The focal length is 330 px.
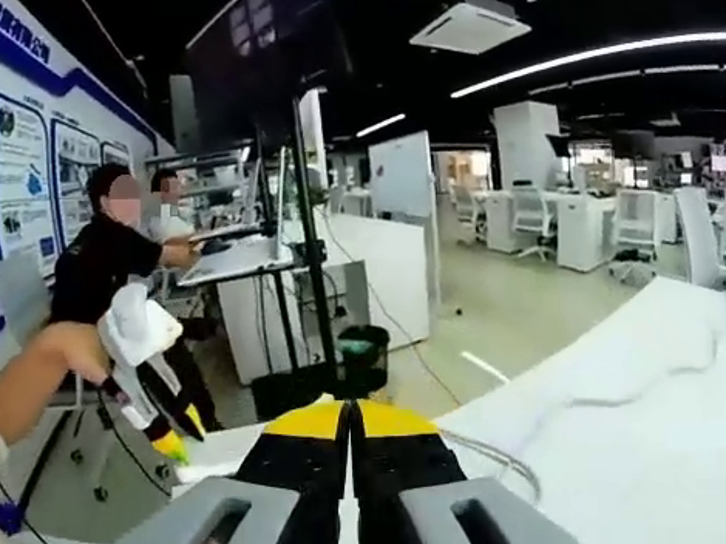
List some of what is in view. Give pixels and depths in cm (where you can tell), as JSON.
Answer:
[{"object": "seated person", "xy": [113, 266], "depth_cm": 95.9}, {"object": "white cable", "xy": [600, 402]}]

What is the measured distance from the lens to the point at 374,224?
84.67 inches

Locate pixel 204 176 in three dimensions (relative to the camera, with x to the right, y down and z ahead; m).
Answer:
(-2.205, -1.310, 4.023)

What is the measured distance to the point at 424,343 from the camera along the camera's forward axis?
6.739 feet

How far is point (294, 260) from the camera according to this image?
0.797m

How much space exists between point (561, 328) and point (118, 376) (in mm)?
2364

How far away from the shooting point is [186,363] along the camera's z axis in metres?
1.149

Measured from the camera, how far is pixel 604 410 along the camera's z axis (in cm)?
31.3

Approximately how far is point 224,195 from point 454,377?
3.815 m

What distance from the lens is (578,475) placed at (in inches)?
9.29

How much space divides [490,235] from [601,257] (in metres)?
1.536

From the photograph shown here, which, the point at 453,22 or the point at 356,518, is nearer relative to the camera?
the point at 356,518

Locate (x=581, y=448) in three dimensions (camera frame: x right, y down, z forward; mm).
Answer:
(251, 205, 269)

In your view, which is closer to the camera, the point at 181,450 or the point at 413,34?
the point at 181,450

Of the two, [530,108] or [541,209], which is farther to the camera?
[530,108]

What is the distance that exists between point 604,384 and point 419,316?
5.541 feet

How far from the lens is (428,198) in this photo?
6.952ft

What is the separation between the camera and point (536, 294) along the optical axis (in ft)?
8.370
